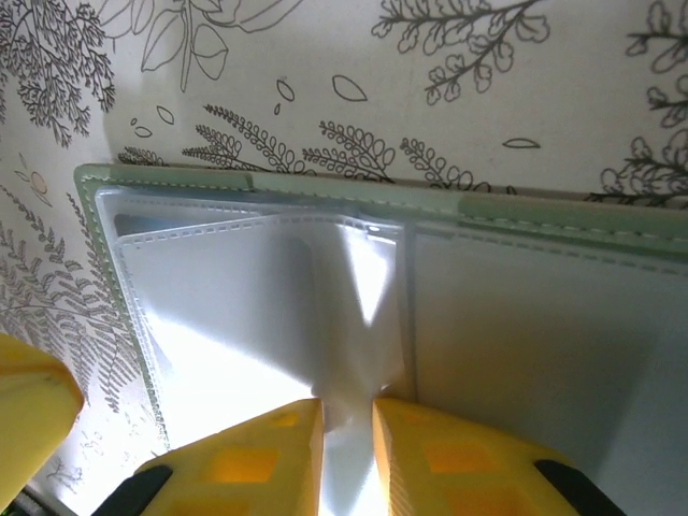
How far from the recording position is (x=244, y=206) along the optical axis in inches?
3.44

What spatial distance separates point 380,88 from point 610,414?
6.4cm

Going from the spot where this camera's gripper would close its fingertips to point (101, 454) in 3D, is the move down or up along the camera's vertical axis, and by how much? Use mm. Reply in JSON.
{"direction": "down", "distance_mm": 65}

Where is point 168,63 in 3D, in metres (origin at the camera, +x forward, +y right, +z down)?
(0.088, -0.038, -0.041)

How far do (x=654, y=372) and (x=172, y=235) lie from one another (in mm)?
99

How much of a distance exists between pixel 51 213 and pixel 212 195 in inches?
3.26

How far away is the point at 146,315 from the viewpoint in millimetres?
126

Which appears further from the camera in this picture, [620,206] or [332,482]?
[332,482]

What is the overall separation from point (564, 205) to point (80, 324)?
0.568 ft

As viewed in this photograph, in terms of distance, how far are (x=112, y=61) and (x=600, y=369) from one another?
0.117 metres

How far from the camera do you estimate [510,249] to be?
0.064 m

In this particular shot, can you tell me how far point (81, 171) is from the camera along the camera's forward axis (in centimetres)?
11.9

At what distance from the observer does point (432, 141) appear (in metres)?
0.067

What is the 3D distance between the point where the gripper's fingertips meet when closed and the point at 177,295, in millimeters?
56

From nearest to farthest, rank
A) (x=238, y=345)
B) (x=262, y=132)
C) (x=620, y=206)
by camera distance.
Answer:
(x=620, y=206)
(x=262, y=132)
(x=238, y=345)

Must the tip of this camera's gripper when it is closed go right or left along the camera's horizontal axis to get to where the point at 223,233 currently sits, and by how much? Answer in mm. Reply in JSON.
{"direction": "left", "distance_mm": 28}

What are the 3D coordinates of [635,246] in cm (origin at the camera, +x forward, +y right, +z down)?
(5.6, 3.9, -0.1)

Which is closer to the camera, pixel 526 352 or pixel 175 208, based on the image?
pixel 526 352

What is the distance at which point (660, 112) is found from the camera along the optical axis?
0.052m

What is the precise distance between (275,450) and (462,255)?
4.5cm

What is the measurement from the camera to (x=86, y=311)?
154 millimetres

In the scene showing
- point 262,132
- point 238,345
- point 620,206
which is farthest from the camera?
point 238,345

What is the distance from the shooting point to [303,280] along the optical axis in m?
0.085

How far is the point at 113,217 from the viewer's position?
0.368ft

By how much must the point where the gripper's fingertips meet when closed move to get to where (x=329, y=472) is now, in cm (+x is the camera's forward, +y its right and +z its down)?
(1.5, -0.6, 2.0)

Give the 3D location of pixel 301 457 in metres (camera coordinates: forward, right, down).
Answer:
(0.066, -0.007, 0.031)

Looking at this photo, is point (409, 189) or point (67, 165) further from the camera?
point (67, 165)
